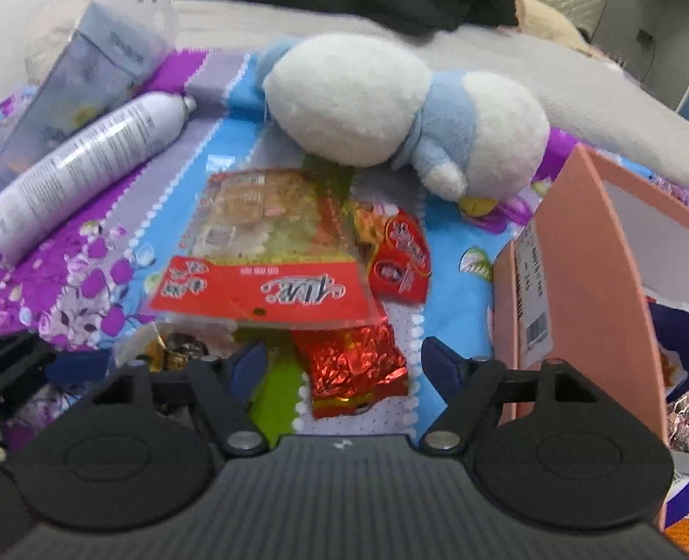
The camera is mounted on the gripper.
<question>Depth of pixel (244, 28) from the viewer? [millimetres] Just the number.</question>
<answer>336</answer>
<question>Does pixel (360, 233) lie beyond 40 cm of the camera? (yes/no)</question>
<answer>No.</answer>
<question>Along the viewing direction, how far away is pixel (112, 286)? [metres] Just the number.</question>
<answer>0.192</answer>
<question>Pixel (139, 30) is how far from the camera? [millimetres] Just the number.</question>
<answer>207</answer>
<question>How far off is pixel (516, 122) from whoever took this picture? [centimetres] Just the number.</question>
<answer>19.5</answer>
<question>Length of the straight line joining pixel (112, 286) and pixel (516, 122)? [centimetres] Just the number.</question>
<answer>30.2</answer>
